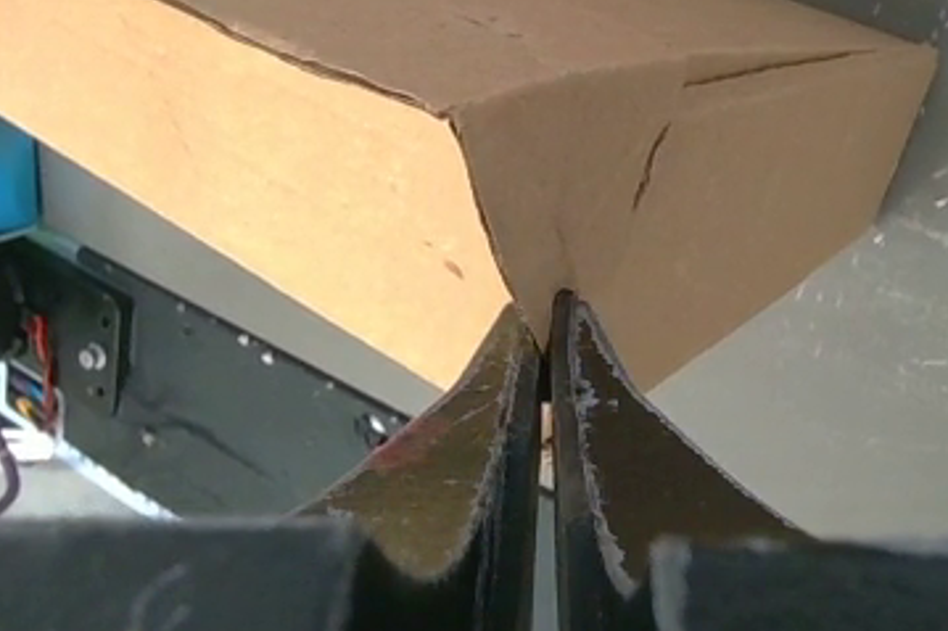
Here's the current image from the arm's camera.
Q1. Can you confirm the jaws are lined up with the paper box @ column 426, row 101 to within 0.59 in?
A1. No.

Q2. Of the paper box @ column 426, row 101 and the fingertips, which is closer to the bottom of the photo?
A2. The fingertips.

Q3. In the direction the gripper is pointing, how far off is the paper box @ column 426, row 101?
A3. 16 mm.

